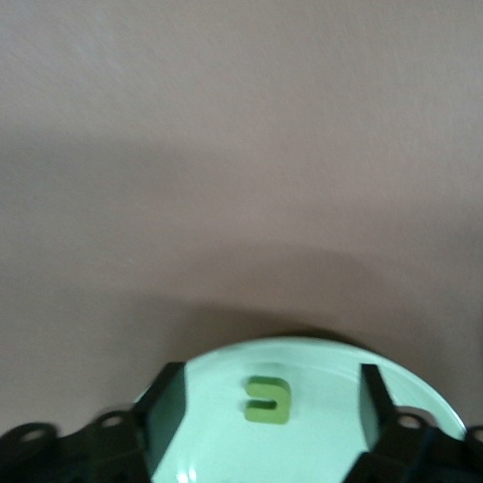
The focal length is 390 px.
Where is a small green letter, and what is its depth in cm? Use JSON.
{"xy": [269, 397], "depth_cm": 20.4}
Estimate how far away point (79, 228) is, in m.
0.192
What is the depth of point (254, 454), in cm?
22.0
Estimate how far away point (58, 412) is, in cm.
21.9
